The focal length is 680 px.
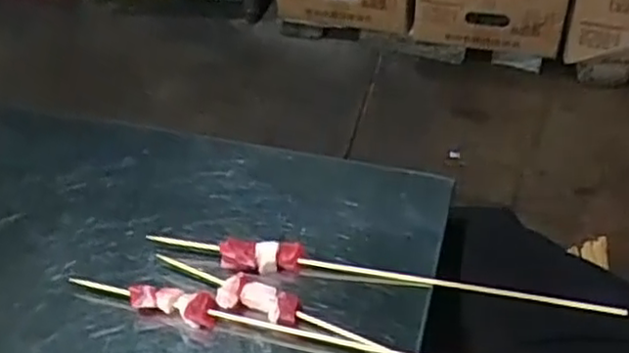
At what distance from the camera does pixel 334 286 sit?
17.19 inches

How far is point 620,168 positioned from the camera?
1.358 meters

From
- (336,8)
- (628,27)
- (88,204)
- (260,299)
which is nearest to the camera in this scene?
(260,299)

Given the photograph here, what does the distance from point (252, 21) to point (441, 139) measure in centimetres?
51.7

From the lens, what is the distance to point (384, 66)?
1.491 m

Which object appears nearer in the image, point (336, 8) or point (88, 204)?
point (88, 204)

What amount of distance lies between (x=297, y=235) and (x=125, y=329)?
0.416ft

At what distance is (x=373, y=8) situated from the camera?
148.3 centimetres

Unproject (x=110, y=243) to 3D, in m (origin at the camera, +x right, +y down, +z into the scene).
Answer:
(-0.141, 0.047, 0.467)

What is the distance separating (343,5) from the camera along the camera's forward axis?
1487 mm

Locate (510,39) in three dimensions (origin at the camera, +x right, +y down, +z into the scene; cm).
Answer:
(41.3, -29.0, 146.6)

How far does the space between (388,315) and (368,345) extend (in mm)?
28

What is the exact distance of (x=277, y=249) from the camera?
0.441 m

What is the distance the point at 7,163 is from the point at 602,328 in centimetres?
45.0

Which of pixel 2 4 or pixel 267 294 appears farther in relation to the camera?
pixel 2 4

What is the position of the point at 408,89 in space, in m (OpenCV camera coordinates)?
(0.208, -0.193, 1.525)

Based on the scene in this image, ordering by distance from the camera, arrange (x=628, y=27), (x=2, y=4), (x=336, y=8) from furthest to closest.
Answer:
(x=2, y=4) → (x=336, y=8) → (x=628, y=27)

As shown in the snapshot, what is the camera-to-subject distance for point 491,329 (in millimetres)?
458

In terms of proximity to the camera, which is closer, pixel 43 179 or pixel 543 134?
pixel 43 179

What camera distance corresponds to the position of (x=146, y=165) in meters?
0.521

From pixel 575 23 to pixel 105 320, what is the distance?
4.054 feet

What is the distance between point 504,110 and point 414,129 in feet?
0.653

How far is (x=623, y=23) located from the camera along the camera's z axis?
4.440 feet
